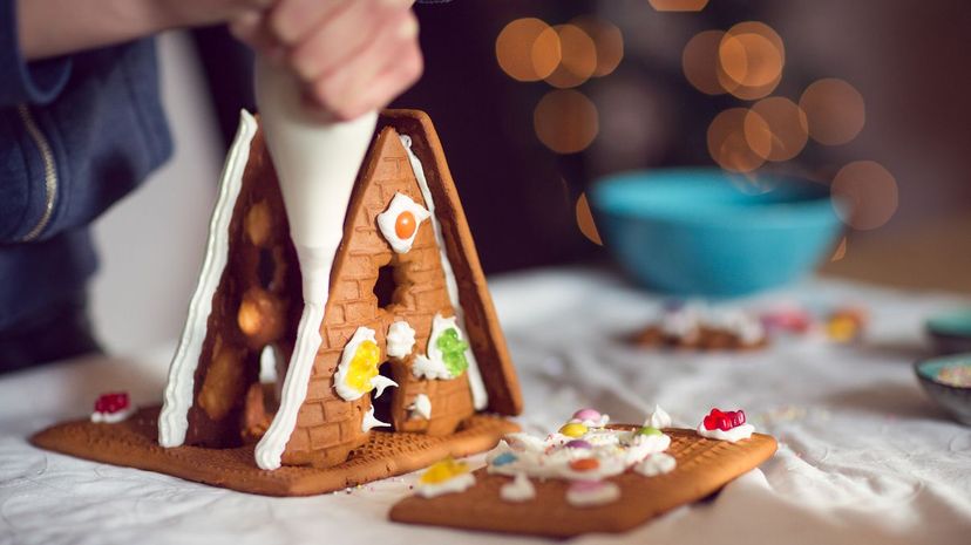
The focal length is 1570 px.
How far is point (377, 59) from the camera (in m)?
0.601
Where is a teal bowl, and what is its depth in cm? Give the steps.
Pixel: (713, 230)
Endpoints: (596, 220), (835, 237)
Size in pixels = √((835 - 596)² + (237 - 220)²) = 240 px
Physical size ≈ 16.0 cm
Distance from the camera = focal length × physical size / size in pixels = 1570 × 16.0 / 240 = 104.7 cm
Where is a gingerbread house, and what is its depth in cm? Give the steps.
Pixel: (369, 314)
Endpoints: (158, 430), (468, 230)
Size in pixels = √((468 - 158)² + (430 - 230)²) = 369 px
Physical size ≈ 15.9 cm
Distance from the camera = focal length × physical size / size in pixels = 1570 × 15.9 / 369 = 67.7 cm
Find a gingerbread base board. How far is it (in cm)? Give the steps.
Pixel: (242, 463)
Endpoints: (31, 438), (513, 431)
Size in pixels = √((513 - 31)² + (438 - 431)²) = 482 px
Physical size ≈ 20.5 cm
Distance from the camera = focal length × physical size / size in pixels = 1570 × 20.5 / 482 = 66.8 cm
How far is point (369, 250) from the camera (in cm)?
65.9
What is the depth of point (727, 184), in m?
1.155
